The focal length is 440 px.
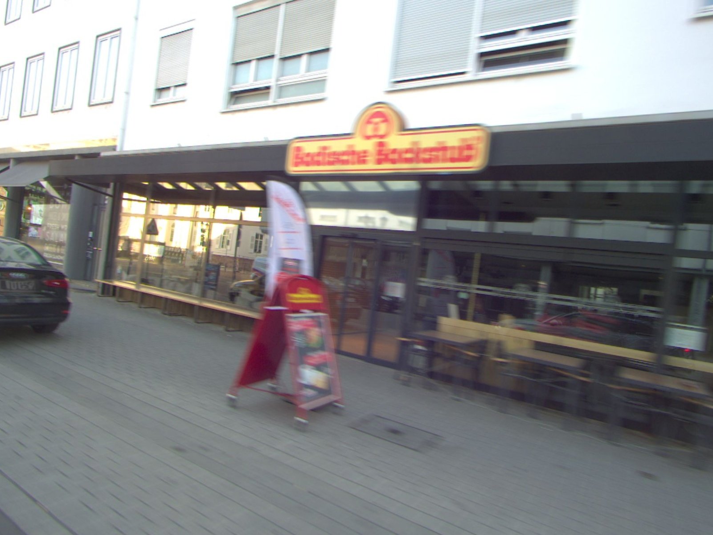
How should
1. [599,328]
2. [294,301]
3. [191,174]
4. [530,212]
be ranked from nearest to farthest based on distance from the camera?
[294,301] → [599,328] → [191,174] → [530,212]

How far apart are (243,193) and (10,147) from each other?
10.2 m

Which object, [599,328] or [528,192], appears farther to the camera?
[528,192]

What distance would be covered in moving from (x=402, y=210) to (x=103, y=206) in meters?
10.4

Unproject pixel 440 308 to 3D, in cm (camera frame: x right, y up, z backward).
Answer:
(160, -75, -827)

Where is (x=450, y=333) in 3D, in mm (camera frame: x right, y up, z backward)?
(1474, -997, -6837)

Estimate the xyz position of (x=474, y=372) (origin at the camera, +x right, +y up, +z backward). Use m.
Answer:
(1.78, -1.53, -6.56)

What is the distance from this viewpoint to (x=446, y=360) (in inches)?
242

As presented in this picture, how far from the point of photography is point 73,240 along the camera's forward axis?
13307 millimetres

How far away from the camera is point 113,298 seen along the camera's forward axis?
1162cm

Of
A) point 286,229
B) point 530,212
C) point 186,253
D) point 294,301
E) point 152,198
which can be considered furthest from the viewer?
point 186,253

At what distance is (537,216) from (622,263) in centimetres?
412

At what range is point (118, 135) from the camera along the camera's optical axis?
39.1ft

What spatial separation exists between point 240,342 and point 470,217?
511 cm

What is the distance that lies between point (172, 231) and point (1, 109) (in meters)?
9.53

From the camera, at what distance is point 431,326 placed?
7070 mm

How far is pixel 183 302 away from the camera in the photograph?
951 cm

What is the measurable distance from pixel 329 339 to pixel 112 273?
31.1 ft

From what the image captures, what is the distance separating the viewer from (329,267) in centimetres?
969

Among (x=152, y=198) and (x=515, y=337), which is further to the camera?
(x=152, y=198)

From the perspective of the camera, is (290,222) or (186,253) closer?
(290,222)

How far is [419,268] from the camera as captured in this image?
7.07m

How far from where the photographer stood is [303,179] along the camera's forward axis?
654 centimetres
